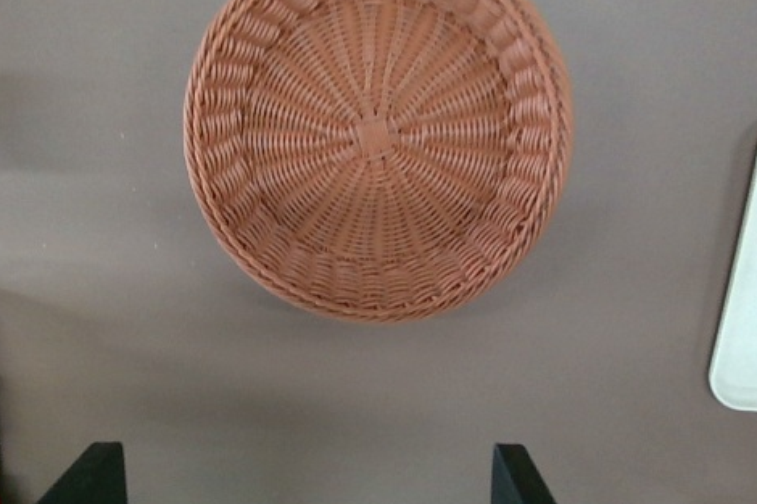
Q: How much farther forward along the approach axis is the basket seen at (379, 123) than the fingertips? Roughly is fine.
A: ~0.37 m.
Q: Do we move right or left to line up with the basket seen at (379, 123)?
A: Right.
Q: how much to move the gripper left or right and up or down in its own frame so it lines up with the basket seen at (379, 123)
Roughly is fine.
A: Right: 0.03 m, up: 0.10 m.
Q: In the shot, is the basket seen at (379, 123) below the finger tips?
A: No.
